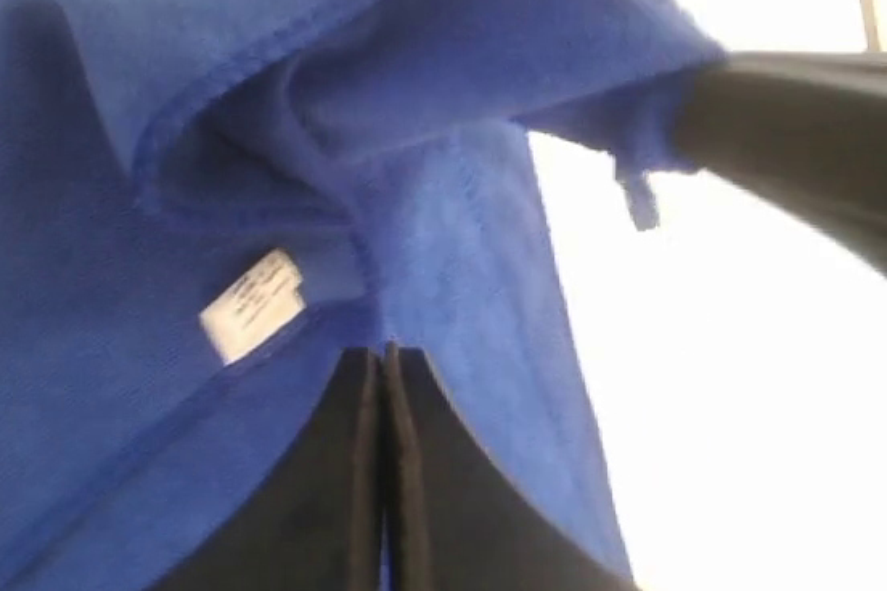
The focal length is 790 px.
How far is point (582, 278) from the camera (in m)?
0.32
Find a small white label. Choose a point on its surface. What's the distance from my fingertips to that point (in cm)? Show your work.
Where the fingertips would meet: at (380, 406), depth ≈ 12.0 cm
Small white label: at (261, 302), depth ≈ 21.5 cm
Ahead = object depth − fingertip depth = 21.5 − 12.0 = 9.5 cm
Right of the fingertips ≈ -3.1 cm
Down from the fingertips ≈ -0.3 cm
Straight-line distance = √(ahead² + right² + down²) = √(9.5² + (-3.1)² + (-0.3)²) = 10.0 cm
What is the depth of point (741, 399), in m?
0.39
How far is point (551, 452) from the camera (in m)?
0.28
